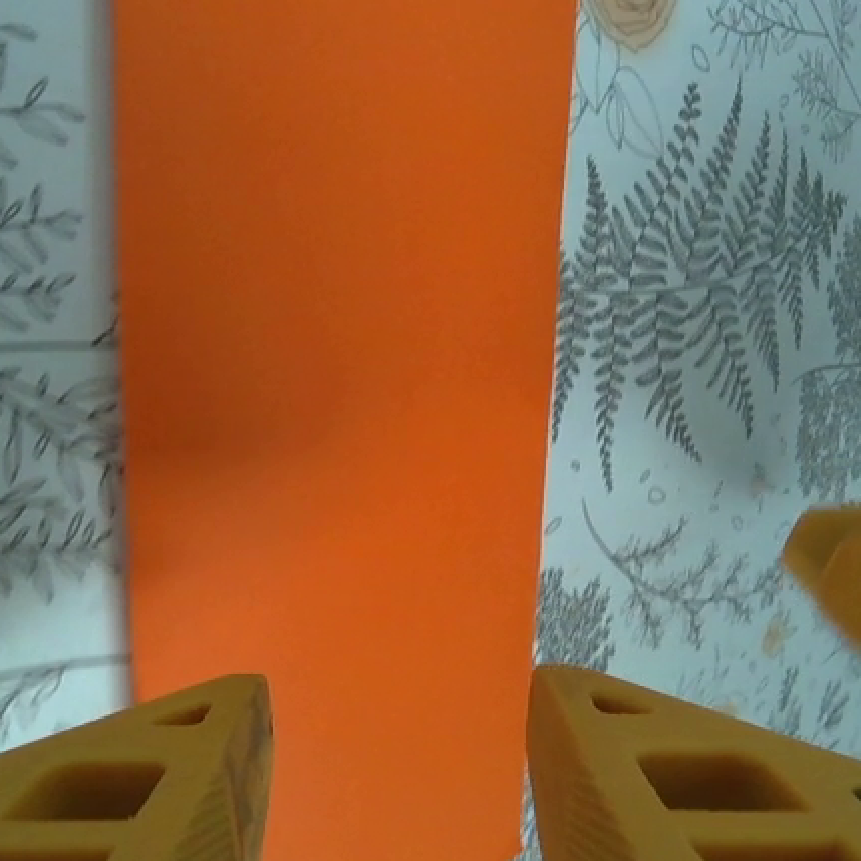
How far must the end effector move forward until its tips are level with the orange sheet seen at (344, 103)? No need to be exact. Tell me briefly.
=> Roughly 7 cm ahead of the tips.
how far to strafe and how far to raise or lower to aim at the orange sheet
No need to be exact. Reply in plain English.
=> Needs 1 cm left and 6 cm up to point at the orange sheet.
